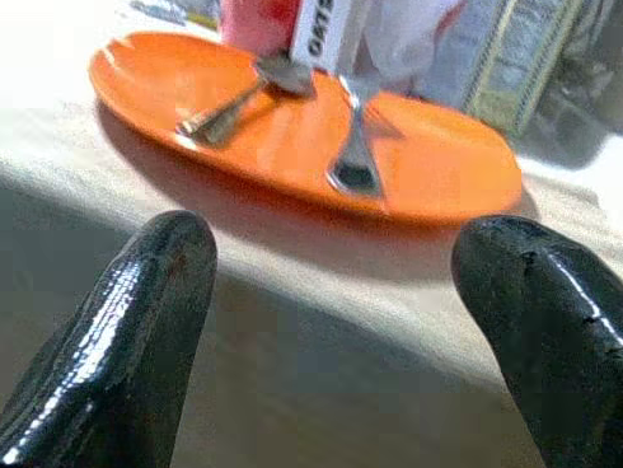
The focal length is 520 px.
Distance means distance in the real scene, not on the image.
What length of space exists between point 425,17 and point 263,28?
0.454 feet

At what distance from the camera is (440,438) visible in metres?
0.140

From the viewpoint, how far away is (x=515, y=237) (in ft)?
0.280

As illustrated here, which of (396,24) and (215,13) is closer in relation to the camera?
(396,24)

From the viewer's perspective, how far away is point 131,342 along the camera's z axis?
0.204 feet

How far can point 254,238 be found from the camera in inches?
6.09

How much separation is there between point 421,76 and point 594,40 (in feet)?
0.698

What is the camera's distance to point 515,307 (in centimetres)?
8.3

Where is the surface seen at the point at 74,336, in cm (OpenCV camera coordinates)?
(-2.9, 1.2, 6.3)

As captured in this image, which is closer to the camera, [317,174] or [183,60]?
[317,174]

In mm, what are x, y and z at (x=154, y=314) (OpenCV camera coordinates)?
(-20, 10, 67)

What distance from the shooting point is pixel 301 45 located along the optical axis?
16.60 inches

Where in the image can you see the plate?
[298,139]

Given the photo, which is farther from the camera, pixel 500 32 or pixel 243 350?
pixel 500 32

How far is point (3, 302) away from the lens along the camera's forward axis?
0.554 ft

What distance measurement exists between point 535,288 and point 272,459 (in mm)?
116

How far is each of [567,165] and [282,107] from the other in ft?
0.782

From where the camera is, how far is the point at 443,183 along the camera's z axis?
23.3cm
